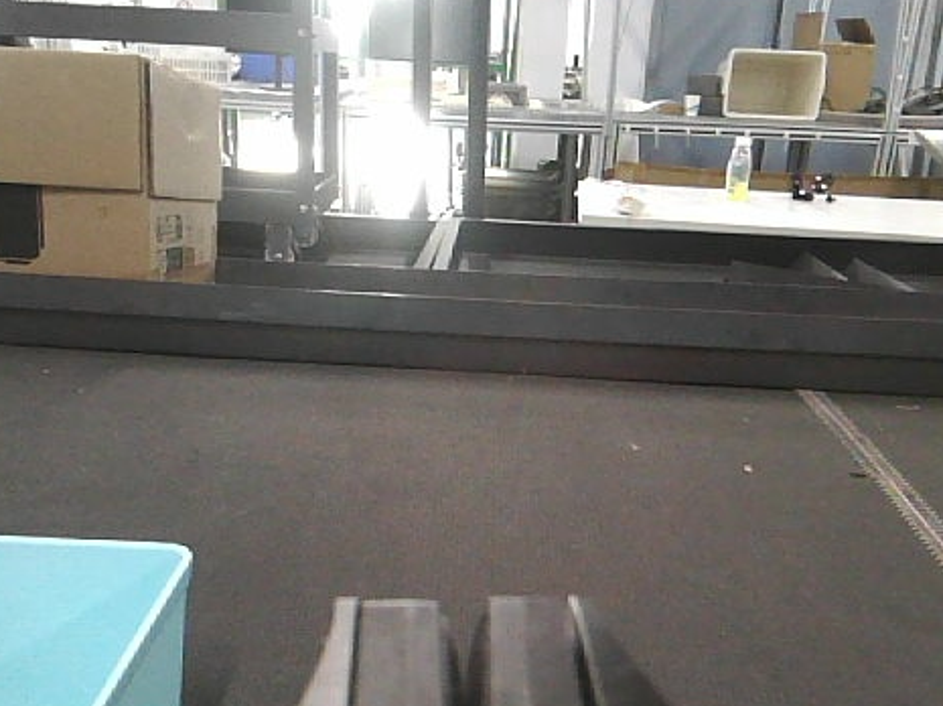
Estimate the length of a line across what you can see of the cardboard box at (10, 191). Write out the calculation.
Physical size ≈ 21.4 cm
Edges: (7, 269), (18, 50)
Size in the image = √((18 - 7)² + (269 - 50)²) = 219 px
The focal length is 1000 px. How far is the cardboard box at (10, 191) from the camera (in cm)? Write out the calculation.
Depth = focal length × physical size / size in the image = 1000 × 21.4 / 219 = 97.7 cm
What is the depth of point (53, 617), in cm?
49.3
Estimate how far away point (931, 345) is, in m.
1.033
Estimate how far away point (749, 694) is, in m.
0.541
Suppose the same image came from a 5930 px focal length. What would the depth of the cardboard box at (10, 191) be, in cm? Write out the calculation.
Depth = focal length × physical size / size in the image = 5930 × 21.4 / 219 = 579.5 cm
